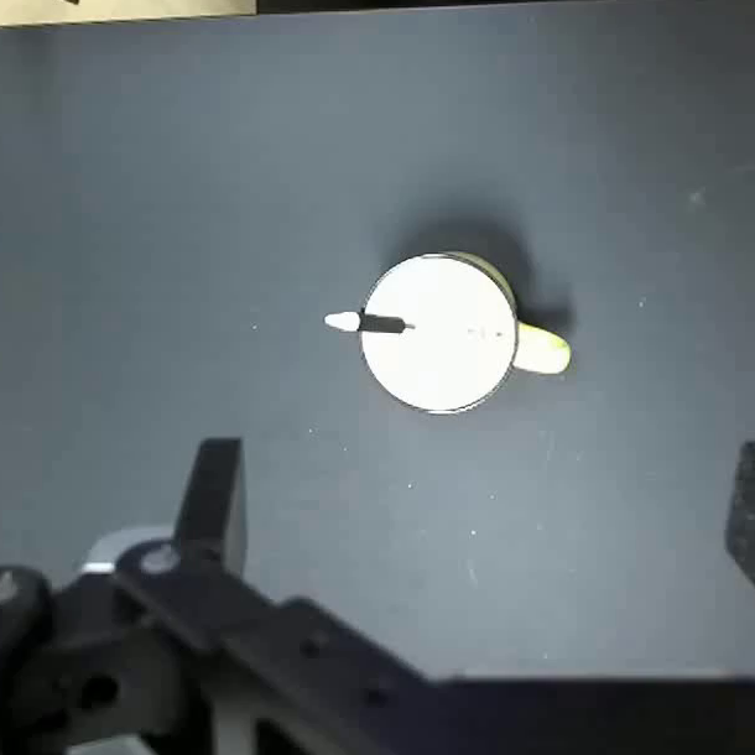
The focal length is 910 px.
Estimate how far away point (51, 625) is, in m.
0.108
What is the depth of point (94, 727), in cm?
11.6
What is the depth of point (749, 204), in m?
0.567
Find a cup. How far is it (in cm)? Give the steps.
Position in the image: (443, 363)
Edges: (365, 363), (515, 303)
Apparent size = sqrt((515 - 365)**2 + (363 - 303)**2) = 162 px
Real size ~ 9.7 cm
Depth = focal length * real size / apparent size = 910 * 9.7 / 162 = 54.5 cm
